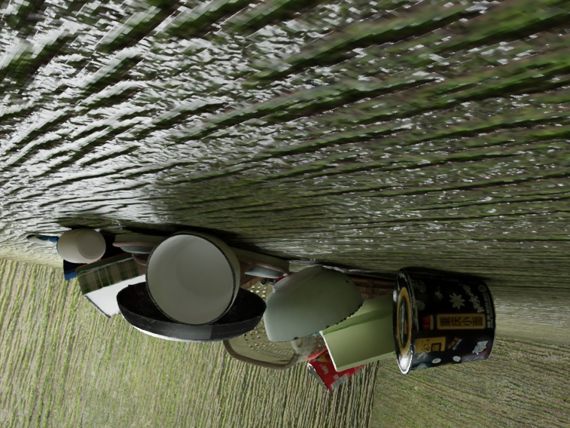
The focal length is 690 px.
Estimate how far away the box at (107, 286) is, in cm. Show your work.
Edges: (131, 254), (90, 302)
True span across the line of sight: about 10.2 cm
Span in pixels = sqrt((131 - 90)^2 + (302 - 254)^2) = 63 px
Depth = focal length * true span / span in pixels = 690 * 10.2 / 63 = 111.7 cm
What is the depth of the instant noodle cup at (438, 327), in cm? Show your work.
Edges: (407, 268), (407, 374)
True span across the line of sight: about 14.0 cm
Span in pixels = 374 - 268 = 106 px
Depth = focal length * true span / span in pixels = 690 * 14.0 / 106 = 91.1 cm
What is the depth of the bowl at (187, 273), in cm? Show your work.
Edges: (145, 278), (240, 278)
True span across the line of sight: about 11.6 cm
Span in pixels = 240 - 145 = 95 px
Depth = focal length * true span / span in pixels = 690 * 11.6 / 95 = 84.3 cm
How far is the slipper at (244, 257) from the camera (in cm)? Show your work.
Edges: (115, 239), (288, 269)
True span across the line of sight: about 25.1 cm
Span in pixels = sqrt((288 - 115)^2 + (269 - 239)^2) = 176 px
Depth = focal length * true span / span in pixels = 690 * 25.1 / 176 = 98.4 cm
